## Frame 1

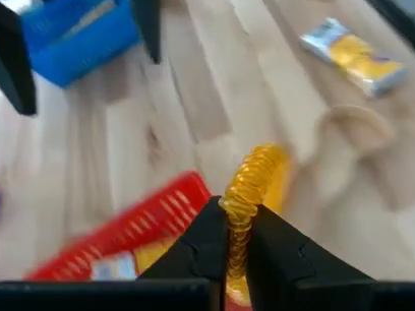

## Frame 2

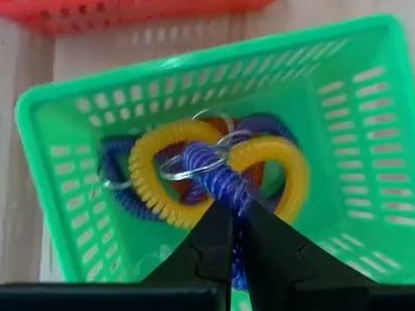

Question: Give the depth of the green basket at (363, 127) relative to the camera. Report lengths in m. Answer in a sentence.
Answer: The camera is 0.162 m from the green basket at (363, 127).

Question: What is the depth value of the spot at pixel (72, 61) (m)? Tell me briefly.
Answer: 0.166 m, roughly.

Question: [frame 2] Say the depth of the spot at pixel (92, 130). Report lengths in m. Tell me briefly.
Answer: Maybe 0.159 m.

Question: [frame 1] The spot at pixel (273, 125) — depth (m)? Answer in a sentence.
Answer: I'd say 0.312 m.

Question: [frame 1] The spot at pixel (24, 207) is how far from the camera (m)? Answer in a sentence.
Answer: Its depth is about 0.346 m.

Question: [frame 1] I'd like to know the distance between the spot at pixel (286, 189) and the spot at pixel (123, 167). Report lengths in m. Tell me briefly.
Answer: Around 0.164 m, point to point.

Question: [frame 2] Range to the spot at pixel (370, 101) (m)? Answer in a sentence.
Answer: It's roughly 0.154 m from the lens.

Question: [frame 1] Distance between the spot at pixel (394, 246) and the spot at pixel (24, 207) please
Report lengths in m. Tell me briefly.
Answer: approx 0.347 m

